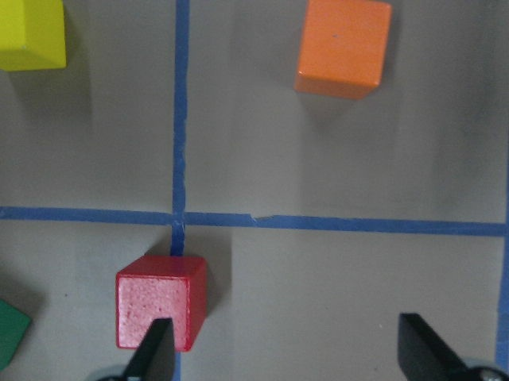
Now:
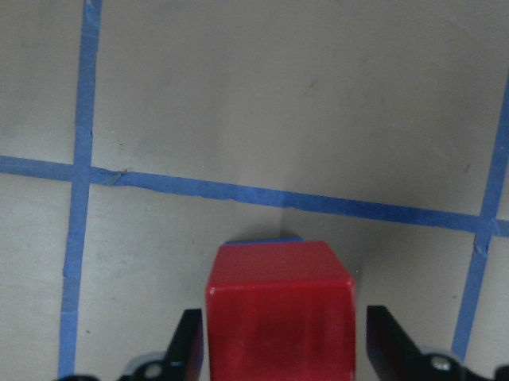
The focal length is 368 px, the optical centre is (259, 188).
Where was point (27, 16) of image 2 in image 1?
[469, 114]
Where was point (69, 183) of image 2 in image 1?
[502, 238]
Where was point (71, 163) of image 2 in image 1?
[503, 222]
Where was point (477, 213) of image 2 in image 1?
out of view
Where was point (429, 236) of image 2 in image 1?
out of view
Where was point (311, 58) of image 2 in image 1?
out of view
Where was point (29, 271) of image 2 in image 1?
[471, 311]
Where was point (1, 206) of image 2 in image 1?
[449, 261]
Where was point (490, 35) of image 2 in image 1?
out of view
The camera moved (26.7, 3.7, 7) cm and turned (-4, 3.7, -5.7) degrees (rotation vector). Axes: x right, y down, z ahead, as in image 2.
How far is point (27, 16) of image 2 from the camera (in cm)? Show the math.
In image 1: (469, 114)
Lens distortion: small
With the camera's turn undone = (469, 114) rotated by (4, -3.7, 5.7) degrees = (449, 110)
Parallax in x = 449 - 27 = 422 px
Pixels from centre = 449 - 259 = 190 px
Depth = (focal length * move right - pixels from centre * move ahead) / parallax = (368 * 26.7 - 190 * 7) / 422 = (9825.6 - 1330) / 422 = 8495.6 / 422 = 20.1 cm
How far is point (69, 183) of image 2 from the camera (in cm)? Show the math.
In image 1: (502, 238)
Lens distortion: small
With the camera's turn undone = (502, 238) rotated by (4, -3.7, 5.7) degrees = (463, 232)
Parallax in x = 463 - 69 = 394 px
Pixels from centre = 463 - 259 = 204 px
Depth = (focal length * move right - pixels from centre * move ahead) / parallax = (368 * 26.7 - 204 * 7) / 394 = (9825.6 - 1428) / 394 = 8397.6 / 394 = 21.3 cm
